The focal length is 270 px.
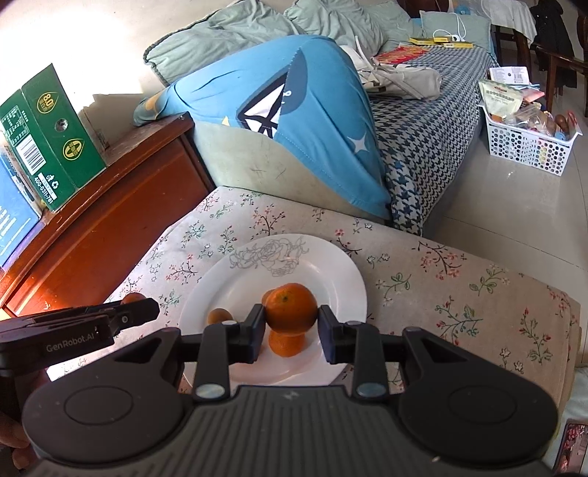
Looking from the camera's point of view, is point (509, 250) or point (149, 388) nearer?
point (149, 388)

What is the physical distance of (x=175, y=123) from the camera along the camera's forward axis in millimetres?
394

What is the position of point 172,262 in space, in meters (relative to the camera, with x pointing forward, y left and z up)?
(0.390, 0.179, -0.025)

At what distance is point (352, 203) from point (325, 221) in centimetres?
4.1

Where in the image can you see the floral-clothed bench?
[441, 279]

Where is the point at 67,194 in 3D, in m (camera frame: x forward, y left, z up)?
(0.294, 0.322, 0.076)

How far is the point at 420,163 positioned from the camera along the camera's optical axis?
41.9 cm

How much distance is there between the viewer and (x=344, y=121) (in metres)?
0.249

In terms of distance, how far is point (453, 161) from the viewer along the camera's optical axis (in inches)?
22.79

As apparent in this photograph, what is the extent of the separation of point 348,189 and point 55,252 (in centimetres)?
43.7

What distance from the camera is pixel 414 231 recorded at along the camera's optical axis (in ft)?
1.241

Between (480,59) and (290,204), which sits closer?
(290,204)

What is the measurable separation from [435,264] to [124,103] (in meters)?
0.850

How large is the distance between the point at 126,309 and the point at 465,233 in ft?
2.651

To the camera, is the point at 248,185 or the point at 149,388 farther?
the point at 248,185

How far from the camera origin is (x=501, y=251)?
0.585 metres

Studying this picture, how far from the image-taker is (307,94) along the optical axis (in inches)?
9.43

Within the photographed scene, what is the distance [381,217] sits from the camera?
1.118ft
